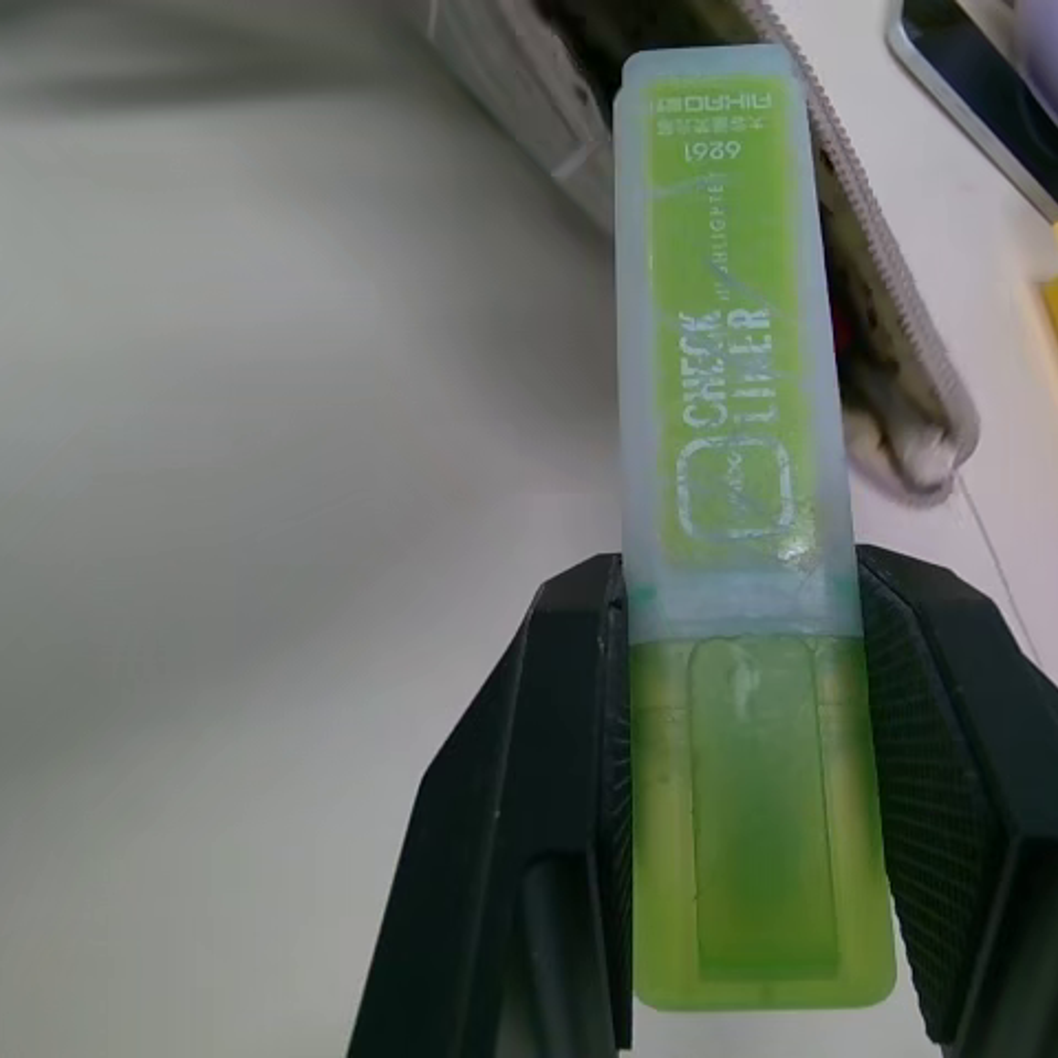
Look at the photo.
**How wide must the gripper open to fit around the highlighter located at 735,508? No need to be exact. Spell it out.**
Two centimetres

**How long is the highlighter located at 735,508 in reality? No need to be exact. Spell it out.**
Eleven centimetres

